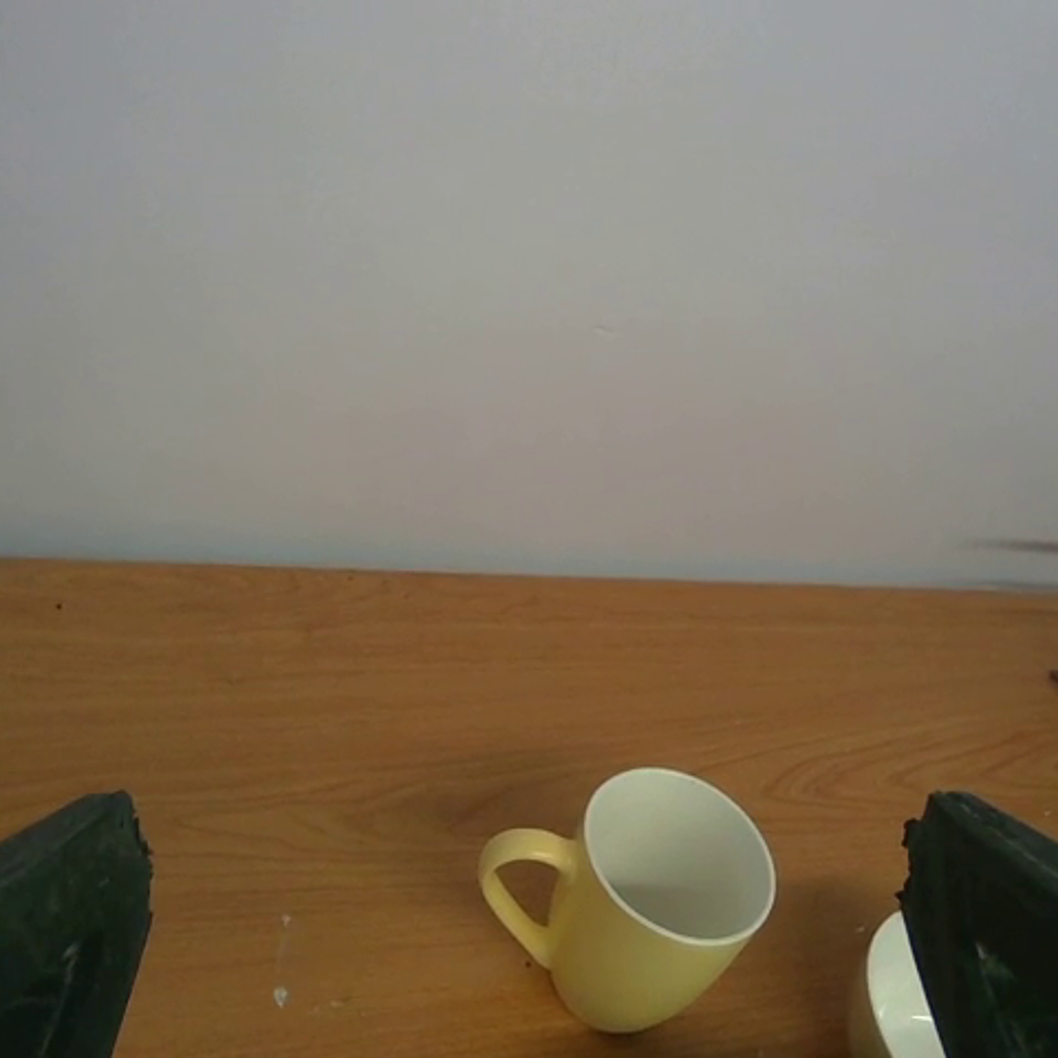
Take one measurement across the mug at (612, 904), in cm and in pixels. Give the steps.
True span ≈ 11.2 cm
Edge pixels: (537, 964), (736, 807)
Span in the image = √((736 − 537)² + (964 − 807)²) = 253 px
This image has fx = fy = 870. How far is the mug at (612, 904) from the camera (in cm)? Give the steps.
Depth = focal length × true span / span in the image = 870 × 11.2 / 253 = 38.5 cm
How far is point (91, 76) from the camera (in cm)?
40.3
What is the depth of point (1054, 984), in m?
0.069
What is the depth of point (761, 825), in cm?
50.0
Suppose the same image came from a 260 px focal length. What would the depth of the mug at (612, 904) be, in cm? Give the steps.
Depth = focal length × true span / span in the image = 260 × 11.2 / 253 = 11.5 cm
